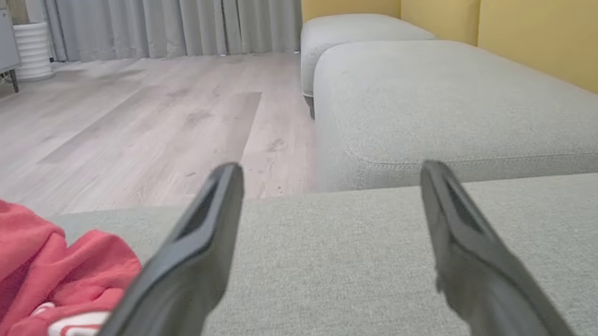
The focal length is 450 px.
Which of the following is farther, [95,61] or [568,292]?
[95,61]

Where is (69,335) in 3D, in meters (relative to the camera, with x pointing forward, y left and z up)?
(0.182, 0.088, -0.065)

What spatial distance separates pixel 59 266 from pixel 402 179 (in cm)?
46.4

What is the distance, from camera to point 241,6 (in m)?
3.525

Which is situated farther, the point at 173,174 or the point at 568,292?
the point at 173,174

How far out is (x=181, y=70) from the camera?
3097 mm

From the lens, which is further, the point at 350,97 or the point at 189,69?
the point at 189,69

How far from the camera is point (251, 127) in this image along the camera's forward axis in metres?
1.871

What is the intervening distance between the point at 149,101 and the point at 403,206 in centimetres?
215.9

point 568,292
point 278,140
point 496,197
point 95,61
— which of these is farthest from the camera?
point 95,61

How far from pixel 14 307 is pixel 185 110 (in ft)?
6.549

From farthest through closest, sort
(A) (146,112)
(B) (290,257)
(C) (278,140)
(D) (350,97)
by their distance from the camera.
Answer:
(A) (146,112), (C) (278,140), (D) (350,97), (B) (290,257)

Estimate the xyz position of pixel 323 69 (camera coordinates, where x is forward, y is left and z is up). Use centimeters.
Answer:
(135.9, -7.6, 30.0)

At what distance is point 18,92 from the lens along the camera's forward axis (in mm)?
2708

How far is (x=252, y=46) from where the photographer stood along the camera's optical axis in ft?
11.933

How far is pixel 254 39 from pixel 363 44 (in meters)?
2.296

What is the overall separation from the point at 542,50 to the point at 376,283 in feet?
3.598

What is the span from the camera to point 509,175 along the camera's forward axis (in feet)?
2.089

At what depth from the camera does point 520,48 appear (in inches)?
50.30

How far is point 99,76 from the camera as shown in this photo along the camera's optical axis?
303.0cm

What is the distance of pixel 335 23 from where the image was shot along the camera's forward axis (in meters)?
2.239

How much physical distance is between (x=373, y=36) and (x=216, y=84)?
1158mm

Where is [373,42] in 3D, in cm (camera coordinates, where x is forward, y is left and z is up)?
(150.2, -25.4, 42.7)
